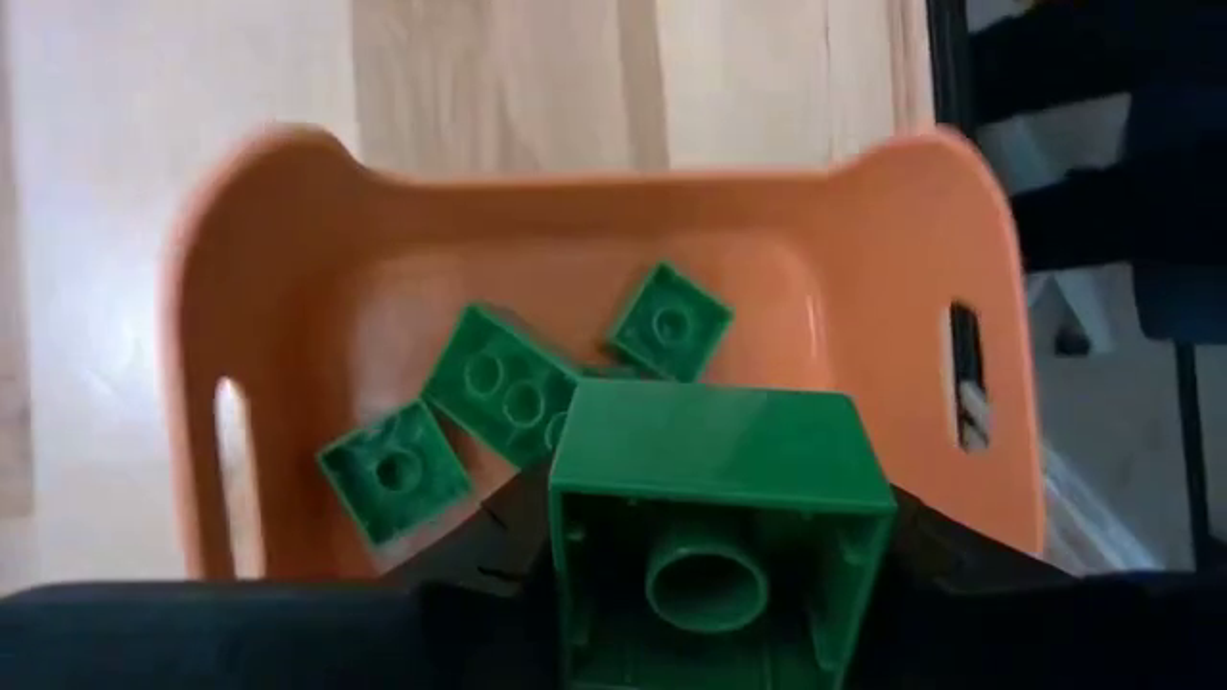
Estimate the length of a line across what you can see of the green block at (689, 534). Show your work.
Physical span ≈ 3.5 cm
Opposite edges: (551, 534), (890, 534)
Span in pixels = 890 - 551 = 339 px
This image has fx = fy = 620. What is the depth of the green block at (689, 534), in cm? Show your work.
Distance from the camera = focal length × physical span / span in pixels = 620 × 3.5 / 339 = 6.4 cm
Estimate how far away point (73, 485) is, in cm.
17.1
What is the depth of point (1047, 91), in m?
0.691
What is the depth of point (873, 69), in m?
0.256
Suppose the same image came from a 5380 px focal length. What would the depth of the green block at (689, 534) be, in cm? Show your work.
Distance from the camera = focal length × physical span / span in pixels = 5380 × 3.5 / 339 = 55.5 cm
